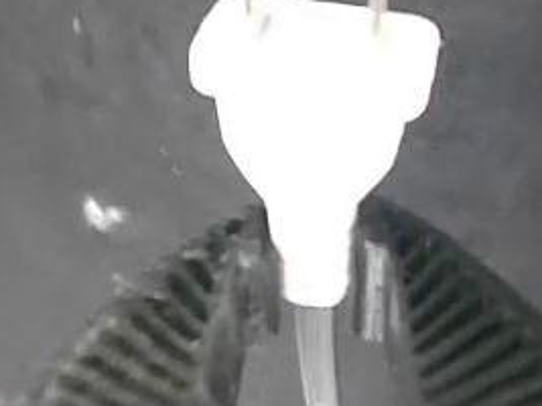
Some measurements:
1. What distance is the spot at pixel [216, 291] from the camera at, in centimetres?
~11.1 cm
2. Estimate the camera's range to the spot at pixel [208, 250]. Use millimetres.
~118 mm
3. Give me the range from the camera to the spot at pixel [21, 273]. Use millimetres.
~221 mm
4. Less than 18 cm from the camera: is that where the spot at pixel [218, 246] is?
Yes
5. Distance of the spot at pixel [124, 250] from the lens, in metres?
~0.208 m
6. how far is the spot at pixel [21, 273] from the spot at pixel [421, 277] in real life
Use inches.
~5.2 in
